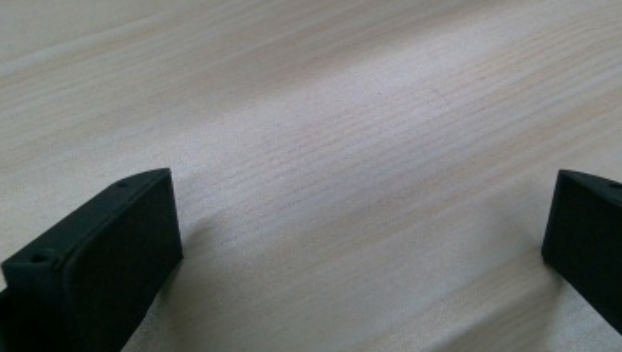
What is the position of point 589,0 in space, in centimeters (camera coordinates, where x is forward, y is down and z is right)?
(13.5, -6.6, 10.4)

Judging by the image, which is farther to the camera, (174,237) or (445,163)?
(445,163)

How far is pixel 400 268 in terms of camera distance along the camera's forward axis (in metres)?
0.10

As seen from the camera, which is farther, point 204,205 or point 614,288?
point 204,205

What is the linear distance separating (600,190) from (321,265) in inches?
2.55

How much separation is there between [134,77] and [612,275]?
0.457 feet

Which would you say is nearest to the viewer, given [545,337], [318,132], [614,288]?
[614,288]

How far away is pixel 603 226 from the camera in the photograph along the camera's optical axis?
0.07 metres

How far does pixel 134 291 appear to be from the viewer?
0.07m

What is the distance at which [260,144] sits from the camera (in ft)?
0.38

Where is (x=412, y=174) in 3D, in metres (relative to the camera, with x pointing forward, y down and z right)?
(0.110, -0.001, 0.030)

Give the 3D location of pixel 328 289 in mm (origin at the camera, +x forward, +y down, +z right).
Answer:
(99, 29, 5)

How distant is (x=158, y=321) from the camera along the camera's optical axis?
0.320ft

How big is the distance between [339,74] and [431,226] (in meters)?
0.06

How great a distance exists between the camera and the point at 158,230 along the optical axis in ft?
0.26

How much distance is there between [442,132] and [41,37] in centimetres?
14.1

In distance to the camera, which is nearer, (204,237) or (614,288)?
(614,288)

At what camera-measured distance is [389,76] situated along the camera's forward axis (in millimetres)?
124

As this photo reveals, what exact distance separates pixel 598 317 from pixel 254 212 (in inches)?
3.64

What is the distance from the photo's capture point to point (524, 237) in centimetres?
10.2

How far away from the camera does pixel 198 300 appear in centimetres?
9.9

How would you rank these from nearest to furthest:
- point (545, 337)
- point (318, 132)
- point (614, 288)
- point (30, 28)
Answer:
point (614, 288) < point (545, 337) < point (318, 132) < point (30, 28)

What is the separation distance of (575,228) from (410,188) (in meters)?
0.04
